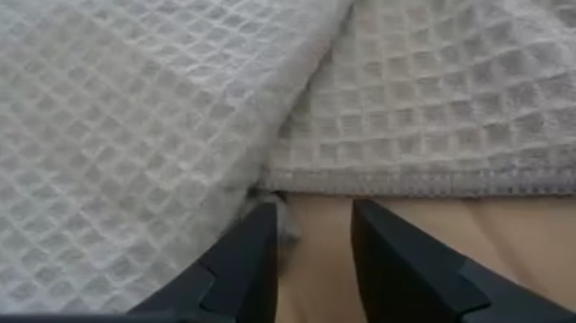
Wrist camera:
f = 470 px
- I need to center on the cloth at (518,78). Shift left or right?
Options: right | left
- right
